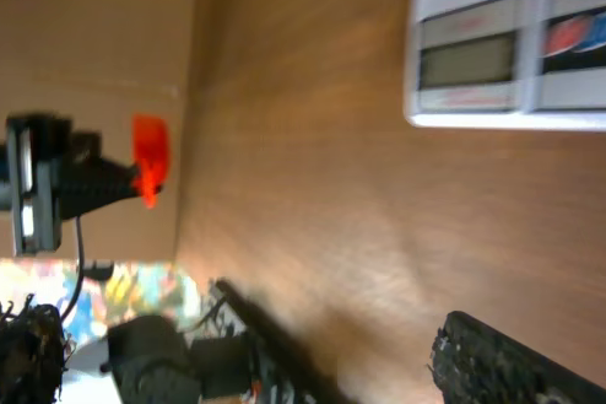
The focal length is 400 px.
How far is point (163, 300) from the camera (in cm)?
267.2
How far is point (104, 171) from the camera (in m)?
0.298
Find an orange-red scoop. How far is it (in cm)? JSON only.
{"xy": [151, 132], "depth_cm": 31.4}
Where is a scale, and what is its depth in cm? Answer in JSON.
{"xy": [530, 58], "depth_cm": 18.1}
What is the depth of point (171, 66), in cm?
91.3
